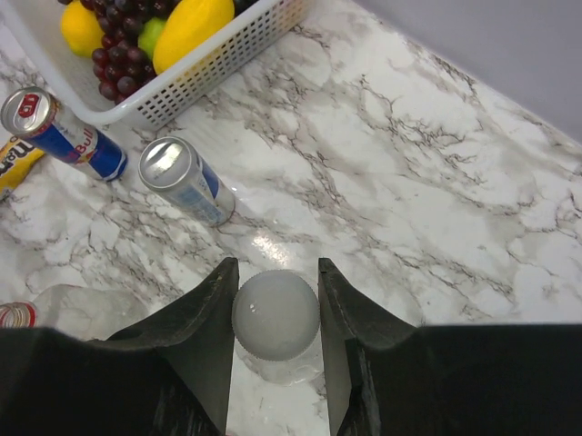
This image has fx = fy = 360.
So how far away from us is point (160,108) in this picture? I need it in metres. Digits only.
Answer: 0.416
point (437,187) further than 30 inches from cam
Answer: nope
